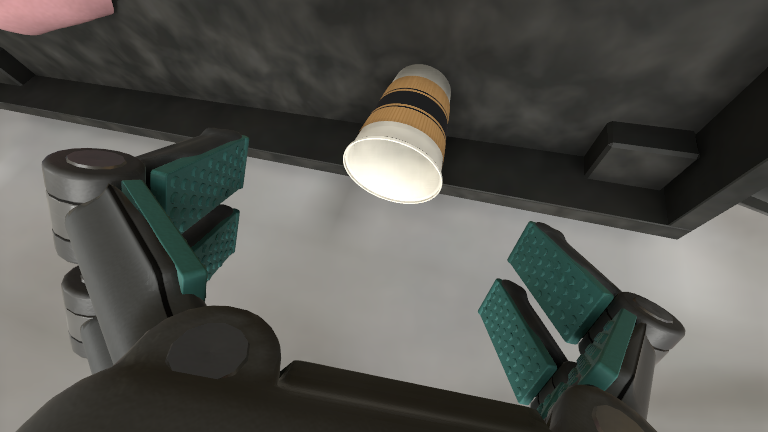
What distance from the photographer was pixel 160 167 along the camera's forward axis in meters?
0.072

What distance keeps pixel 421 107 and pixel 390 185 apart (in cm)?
8.5

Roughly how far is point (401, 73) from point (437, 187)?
0.119m

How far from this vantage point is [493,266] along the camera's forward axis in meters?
0.354

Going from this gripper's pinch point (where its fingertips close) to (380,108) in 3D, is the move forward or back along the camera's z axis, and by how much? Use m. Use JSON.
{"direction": "forward", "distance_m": 0.137}

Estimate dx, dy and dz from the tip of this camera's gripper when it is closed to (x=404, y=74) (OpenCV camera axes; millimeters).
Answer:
(21, -142, 163)

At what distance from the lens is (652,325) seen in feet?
0.254

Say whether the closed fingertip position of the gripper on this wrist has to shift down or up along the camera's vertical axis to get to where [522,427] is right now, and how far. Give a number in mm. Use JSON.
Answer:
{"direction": "down", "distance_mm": 21}

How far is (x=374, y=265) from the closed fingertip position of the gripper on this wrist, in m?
0.246

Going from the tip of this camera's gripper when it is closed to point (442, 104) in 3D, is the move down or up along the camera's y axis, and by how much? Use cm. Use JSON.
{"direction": "up", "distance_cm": 10.9}

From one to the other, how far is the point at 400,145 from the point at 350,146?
0.091m

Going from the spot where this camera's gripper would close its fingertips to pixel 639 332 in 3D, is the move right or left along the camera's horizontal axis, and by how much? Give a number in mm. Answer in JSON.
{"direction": "right", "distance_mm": 62}

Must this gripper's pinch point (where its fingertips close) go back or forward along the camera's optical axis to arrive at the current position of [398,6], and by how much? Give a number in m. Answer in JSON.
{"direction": "forward", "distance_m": 0.128}

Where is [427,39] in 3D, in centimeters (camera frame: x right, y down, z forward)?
(3.9, -15.6, 27.3)

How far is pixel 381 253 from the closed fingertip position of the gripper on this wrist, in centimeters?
25.0

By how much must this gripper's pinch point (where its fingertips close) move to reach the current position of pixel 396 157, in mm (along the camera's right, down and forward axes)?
(15, -70, 196)

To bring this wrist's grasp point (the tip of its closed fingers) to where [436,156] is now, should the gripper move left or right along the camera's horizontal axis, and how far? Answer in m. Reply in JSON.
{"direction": "right", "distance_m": 0.045}

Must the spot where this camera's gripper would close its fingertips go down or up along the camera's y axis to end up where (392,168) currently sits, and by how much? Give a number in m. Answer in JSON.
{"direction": "up", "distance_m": 0.057}

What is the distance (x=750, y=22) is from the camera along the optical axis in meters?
0.200

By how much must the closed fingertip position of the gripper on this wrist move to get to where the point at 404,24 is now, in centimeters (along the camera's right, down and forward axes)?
(2.0, -17.4, 13.9)
